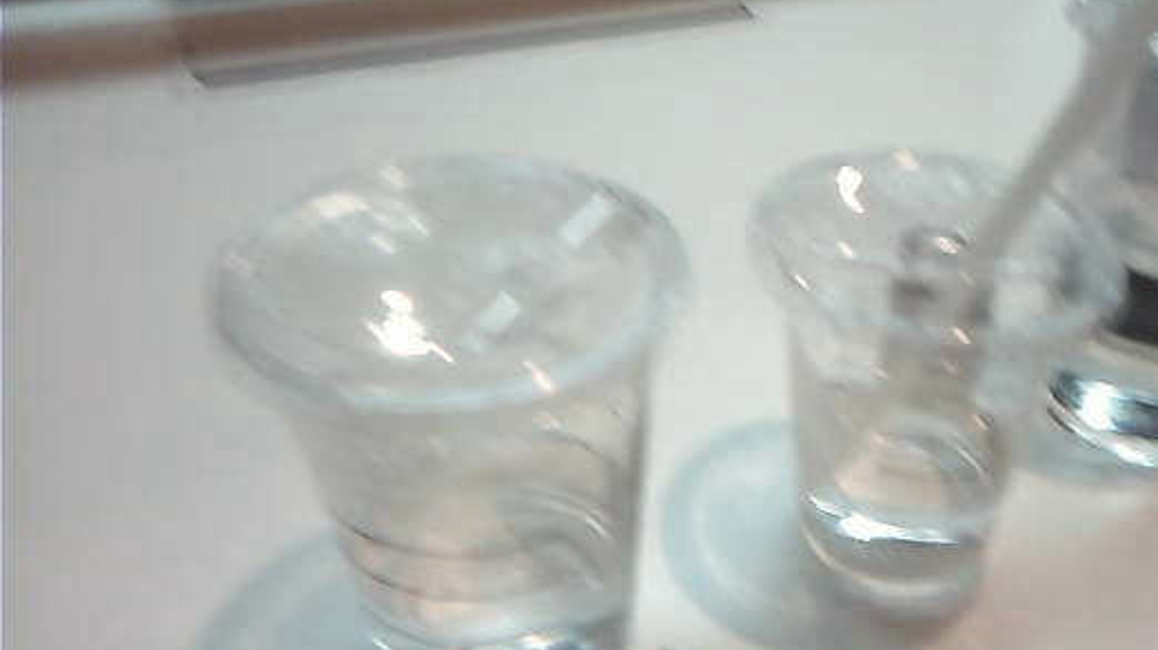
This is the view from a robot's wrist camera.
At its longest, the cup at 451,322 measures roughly 0.131 meters.
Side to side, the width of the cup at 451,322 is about 0.079 meters.
